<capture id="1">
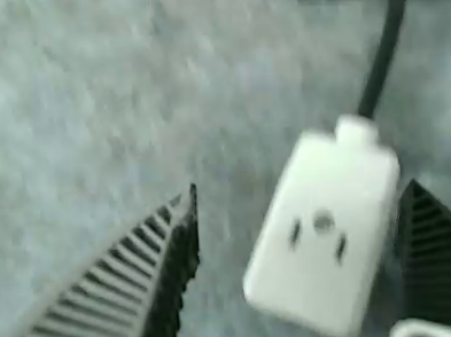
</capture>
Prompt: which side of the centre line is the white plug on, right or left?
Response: right

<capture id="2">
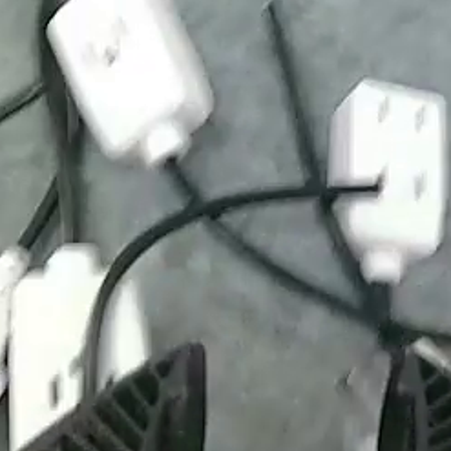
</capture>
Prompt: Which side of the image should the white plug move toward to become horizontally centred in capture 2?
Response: left

